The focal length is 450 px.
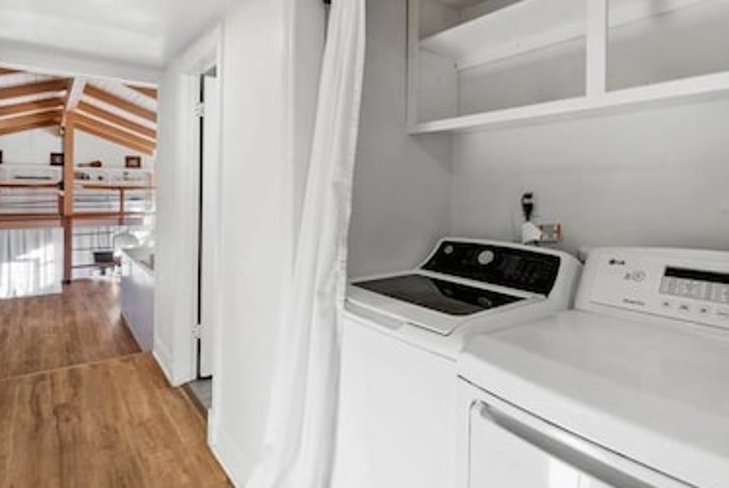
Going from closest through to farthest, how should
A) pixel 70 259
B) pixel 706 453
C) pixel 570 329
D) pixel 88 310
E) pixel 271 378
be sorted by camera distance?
pixel 706 453 → pixel 570 329 → pixel 271 378 → pixel 88 310 → pixel 70 259

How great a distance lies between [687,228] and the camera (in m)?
1.26

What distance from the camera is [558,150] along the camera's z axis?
4.95 feet

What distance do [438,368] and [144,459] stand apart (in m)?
1.81

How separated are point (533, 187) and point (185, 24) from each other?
1939mm

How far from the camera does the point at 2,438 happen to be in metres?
2.31

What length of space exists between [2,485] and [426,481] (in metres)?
1.94

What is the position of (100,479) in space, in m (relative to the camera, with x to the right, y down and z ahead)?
(-1.17, 1.01, 2.06)

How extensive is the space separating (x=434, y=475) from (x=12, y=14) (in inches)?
109

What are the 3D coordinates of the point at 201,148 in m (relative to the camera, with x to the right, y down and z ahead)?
(-1.10, -0.66, 2.89)

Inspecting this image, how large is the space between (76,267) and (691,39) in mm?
8255

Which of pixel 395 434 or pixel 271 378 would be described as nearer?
pixel 395 434

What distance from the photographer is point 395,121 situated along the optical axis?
5.51ft

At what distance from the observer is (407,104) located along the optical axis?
5.58ft

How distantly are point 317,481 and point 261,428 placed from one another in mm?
423

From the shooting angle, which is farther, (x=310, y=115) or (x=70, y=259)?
(x=70, y=259)

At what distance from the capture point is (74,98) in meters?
6.00

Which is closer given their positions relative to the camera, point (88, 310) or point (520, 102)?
point (520, 102)

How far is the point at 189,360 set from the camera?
3013 millimetres

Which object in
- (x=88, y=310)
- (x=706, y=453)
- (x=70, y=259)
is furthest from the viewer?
(x=70, y=259)

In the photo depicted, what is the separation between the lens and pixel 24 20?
2.16 meters

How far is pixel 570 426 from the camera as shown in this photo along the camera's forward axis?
0.82 m

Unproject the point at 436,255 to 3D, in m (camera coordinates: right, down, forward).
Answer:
(0.27, 0.03, 1.77)
